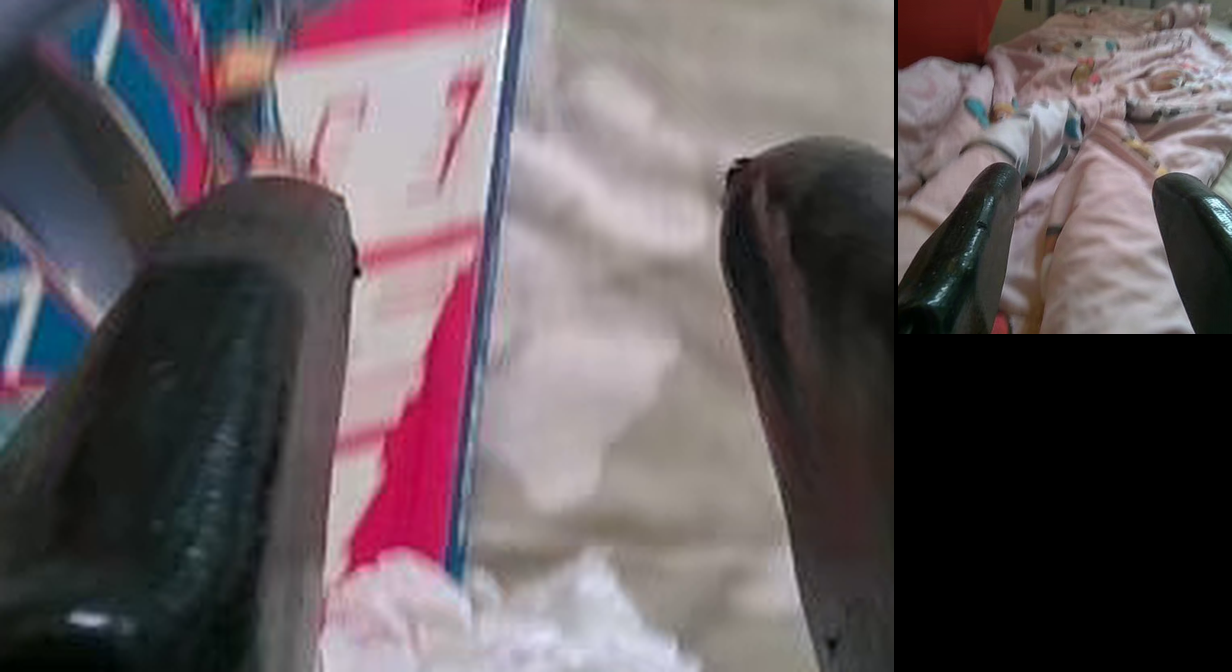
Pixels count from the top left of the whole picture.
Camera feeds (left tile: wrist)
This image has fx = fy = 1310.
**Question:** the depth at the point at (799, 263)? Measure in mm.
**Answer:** 84

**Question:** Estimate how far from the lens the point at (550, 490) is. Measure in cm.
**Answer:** 20.0

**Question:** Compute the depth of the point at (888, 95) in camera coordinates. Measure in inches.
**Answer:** 9.6

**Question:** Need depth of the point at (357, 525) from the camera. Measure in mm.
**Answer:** 193

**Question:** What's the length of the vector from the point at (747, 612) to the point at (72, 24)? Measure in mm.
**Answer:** 153

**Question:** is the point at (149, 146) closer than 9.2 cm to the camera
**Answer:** No.

